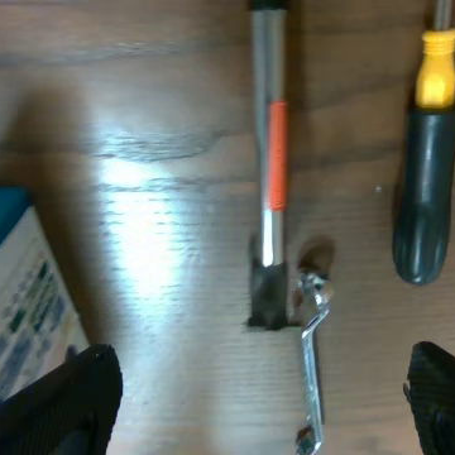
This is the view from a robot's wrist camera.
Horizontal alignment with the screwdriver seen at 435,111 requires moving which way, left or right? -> The screwdriver seen at 435,111? right.
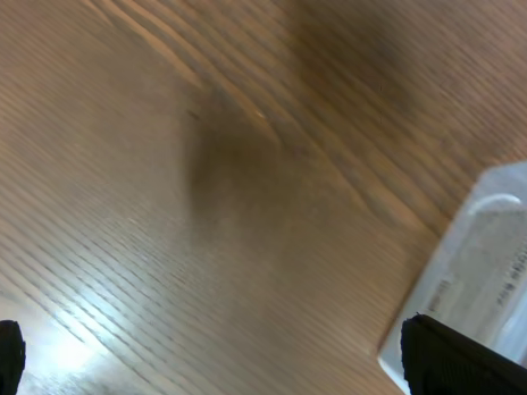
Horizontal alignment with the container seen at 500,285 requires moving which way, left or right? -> The container seen at 500,285? right.
